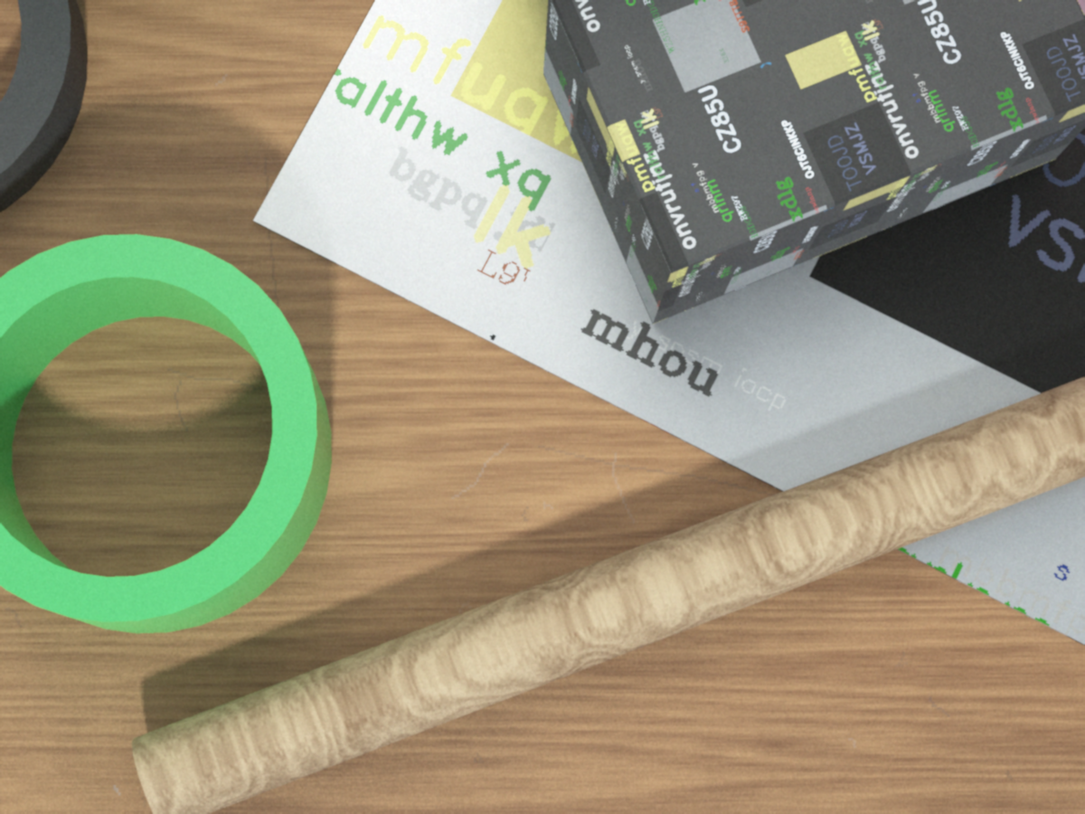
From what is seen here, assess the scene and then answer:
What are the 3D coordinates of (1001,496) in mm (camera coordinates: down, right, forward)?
(24, 121, 549)

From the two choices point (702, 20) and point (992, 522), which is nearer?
point (702, 20)

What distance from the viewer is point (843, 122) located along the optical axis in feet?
1.708

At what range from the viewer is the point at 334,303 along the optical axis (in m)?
0.577

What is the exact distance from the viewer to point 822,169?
51.8 centimetres

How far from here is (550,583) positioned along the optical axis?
0.545 meters

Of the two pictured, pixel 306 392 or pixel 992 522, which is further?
pixel 992 522

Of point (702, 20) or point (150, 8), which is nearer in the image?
point (702, 20)

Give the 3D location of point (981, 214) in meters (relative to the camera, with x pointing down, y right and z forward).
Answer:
(-0.054, 0.123, 0.583)

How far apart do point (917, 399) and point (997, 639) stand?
6.9 centimetres

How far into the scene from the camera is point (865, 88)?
0.522 metres

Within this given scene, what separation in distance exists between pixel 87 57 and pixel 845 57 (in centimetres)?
21.4

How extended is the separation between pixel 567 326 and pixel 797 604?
98mm

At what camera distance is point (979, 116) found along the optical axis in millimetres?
521

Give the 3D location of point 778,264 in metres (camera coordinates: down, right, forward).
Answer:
(-0.039, 0.064, 0.566)

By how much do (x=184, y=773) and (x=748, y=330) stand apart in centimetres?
19.2

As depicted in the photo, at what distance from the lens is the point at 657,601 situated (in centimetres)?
53.8

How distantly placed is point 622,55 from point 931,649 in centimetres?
18.1

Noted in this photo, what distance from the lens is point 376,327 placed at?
0.576 m

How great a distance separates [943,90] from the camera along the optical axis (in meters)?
0.522

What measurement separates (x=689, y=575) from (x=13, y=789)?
188 millimetres
